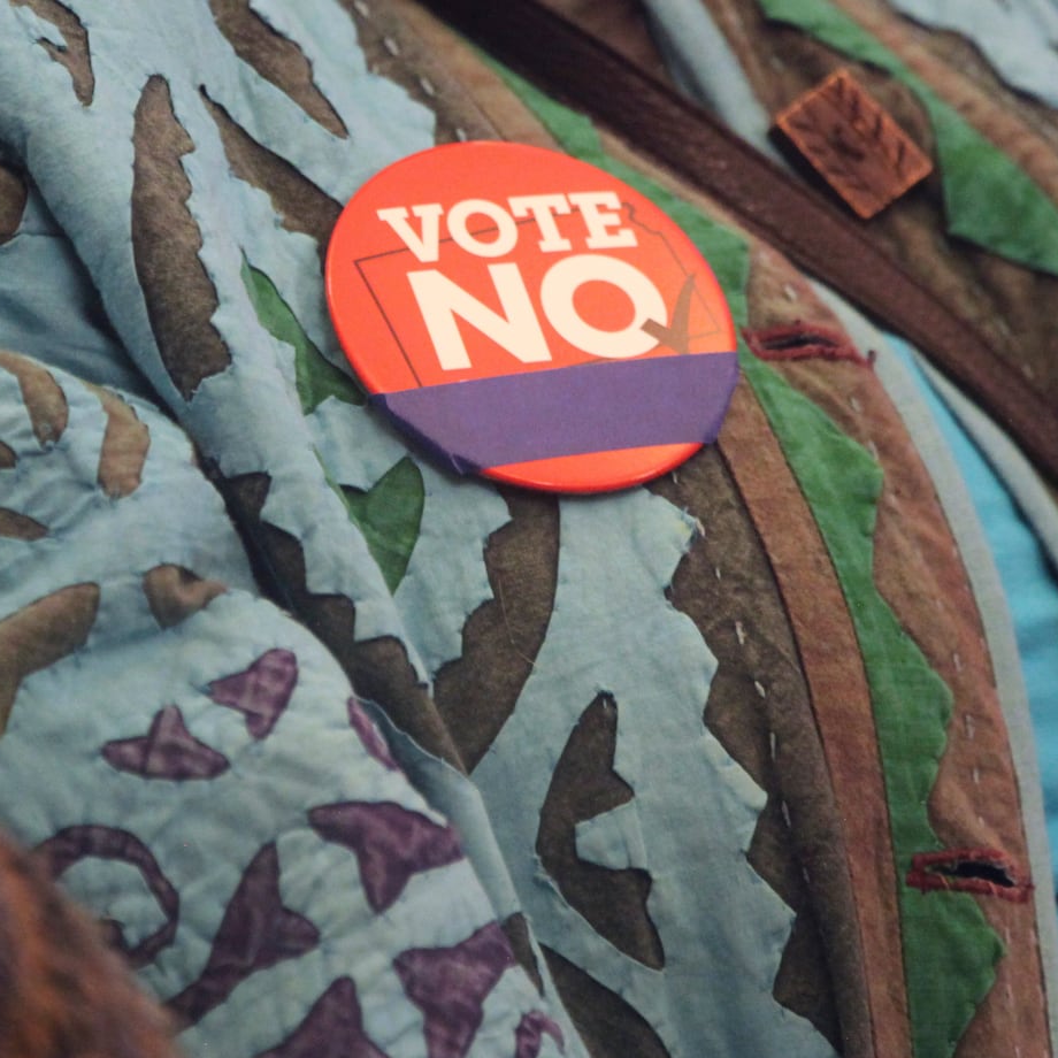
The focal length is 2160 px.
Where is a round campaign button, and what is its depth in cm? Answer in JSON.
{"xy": [530, 319], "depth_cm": 28.1}
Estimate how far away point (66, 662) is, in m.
0.237
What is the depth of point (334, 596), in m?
0.252
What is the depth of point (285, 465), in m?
0.253
